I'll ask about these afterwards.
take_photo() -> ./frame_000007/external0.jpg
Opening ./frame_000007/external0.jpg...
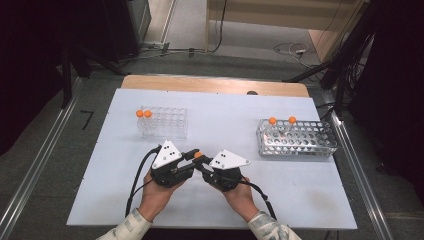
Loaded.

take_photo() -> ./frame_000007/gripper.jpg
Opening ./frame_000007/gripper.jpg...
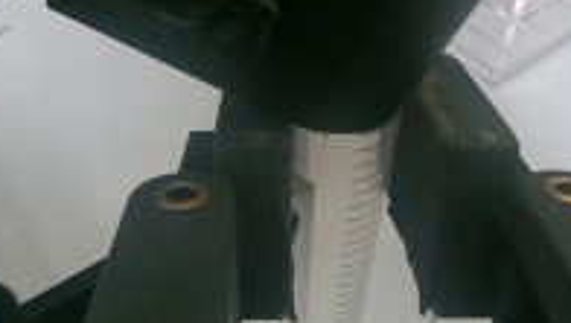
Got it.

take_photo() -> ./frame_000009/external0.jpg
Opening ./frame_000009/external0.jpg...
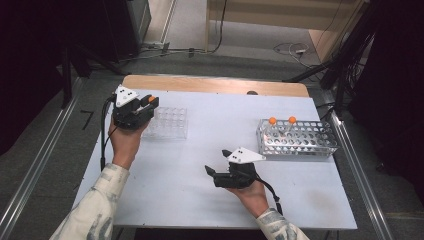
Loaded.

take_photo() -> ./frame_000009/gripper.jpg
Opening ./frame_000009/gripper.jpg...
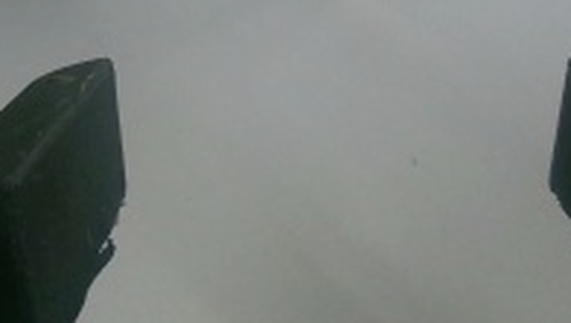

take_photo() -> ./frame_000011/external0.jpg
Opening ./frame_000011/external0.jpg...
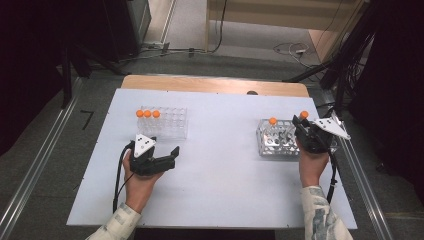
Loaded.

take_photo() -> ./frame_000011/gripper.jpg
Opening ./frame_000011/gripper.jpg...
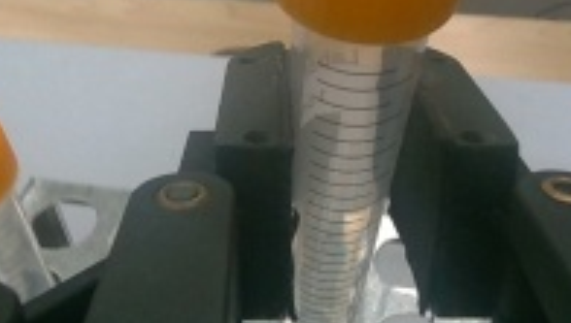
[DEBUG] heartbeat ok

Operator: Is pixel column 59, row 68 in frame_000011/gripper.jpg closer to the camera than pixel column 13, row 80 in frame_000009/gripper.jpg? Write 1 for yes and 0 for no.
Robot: 0
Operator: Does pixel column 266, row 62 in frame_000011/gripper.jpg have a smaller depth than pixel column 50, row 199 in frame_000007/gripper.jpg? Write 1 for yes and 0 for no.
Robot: 1
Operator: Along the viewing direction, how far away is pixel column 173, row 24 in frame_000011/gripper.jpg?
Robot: 16.8 in
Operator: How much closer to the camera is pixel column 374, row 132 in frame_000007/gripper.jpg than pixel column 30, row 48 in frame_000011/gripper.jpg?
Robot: 11.1 in
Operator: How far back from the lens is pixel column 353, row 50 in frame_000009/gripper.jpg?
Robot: 8.6 in
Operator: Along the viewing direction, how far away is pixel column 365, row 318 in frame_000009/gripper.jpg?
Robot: 6.5 in
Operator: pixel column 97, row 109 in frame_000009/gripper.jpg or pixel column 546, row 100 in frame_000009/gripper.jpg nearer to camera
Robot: Pixel column 97, row 109 in frame_000009/gripper.jpg
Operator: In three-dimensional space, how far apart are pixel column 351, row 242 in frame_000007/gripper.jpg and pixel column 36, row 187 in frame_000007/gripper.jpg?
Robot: 5.8 in
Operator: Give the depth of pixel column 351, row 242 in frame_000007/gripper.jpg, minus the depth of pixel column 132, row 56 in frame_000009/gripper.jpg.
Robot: -4.9 in
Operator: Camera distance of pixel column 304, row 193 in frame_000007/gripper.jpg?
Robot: 3.7 in
